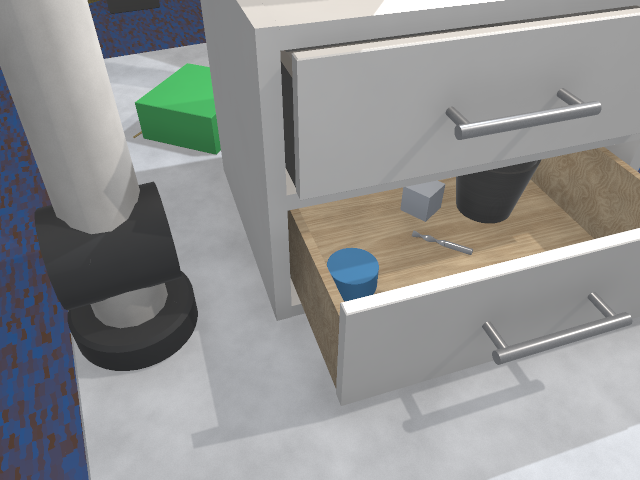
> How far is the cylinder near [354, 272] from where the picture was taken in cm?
51.3
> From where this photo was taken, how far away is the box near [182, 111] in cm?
71.8
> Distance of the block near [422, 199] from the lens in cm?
59.6
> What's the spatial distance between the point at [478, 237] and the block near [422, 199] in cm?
7.4
